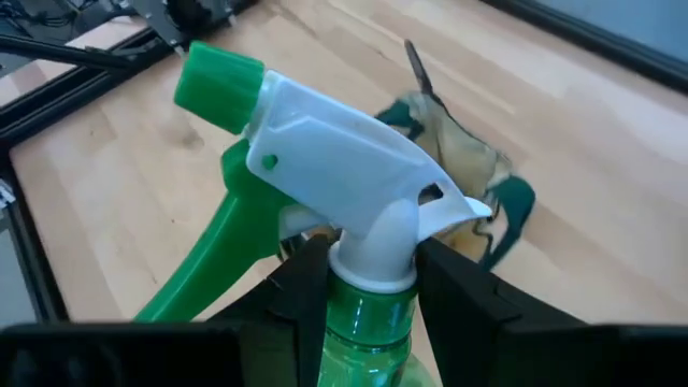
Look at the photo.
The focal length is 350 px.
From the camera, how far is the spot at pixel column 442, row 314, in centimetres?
It's about 8.3 cm away.
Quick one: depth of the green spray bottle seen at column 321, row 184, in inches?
3.4 in, roughly.
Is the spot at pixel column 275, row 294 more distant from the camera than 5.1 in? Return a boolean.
False
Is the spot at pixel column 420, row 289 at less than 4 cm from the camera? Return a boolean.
False
